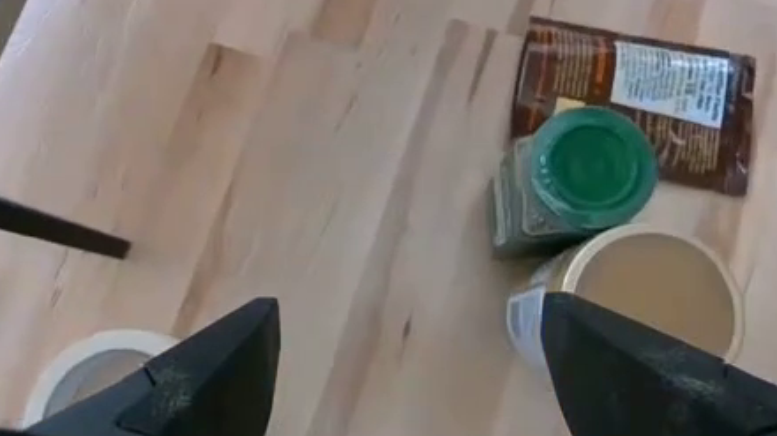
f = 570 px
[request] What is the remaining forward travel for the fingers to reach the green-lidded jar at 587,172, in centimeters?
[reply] 9.5 centimeters
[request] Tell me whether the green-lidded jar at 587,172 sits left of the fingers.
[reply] Nope
